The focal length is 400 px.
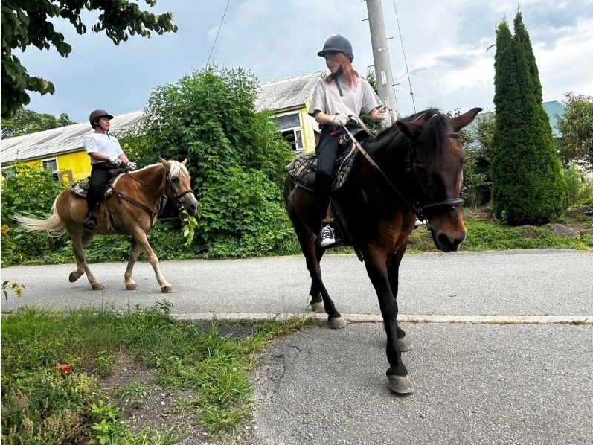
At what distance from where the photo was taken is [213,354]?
11.4 feet

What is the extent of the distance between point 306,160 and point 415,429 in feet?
9.74

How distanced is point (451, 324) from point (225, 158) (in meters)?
8.11

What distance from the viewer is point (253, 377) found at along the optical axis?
324 centimetres

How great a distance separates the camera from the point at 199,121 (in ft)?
35.2

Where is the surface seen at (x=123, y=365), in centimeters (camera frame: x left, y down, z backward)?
(145, 120, -335)

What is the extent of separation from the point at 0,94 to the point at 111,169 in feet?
14.9

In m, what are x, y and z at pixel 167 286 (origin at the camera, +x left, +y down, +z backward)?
(2.12, 1.05, -6.54)

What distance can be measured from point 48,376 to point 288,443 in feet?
5.89

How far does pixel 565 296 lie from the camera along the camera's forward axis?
4.83 meters

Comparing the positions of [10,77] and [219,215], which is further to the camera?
[219,215]

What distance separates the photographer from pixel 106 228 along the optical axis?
696cm

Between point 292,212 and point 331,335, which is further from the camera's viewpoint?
point 292,212

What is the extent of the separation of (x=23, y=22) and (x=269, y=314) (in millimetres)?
3477

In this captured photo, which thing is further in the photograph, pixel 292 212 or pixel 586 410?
pixel 292 212

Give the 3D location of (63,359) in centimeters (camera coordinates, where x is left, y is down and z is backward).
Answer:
(190, 112, -325)

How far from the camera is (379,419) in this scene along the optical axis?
2648 millimetres

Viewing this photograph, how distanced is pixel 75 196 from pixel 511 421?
7.34 m

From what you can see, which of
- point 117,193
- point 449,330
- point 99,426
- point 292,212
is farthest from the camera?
point 117,193

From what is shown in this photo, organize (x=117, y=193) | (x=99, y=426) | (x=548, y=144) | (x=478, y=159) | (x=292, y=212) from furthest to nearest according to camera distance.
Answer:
(x=478, y=159) → (x=548, y=144) → (x=117, y=193) → (x=292, y=212) → (x=99, y=426)

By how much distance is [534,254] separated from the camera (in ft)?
24.9

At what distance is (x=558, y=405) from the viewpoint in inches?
104

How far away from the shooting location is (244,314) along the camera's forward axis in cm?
476
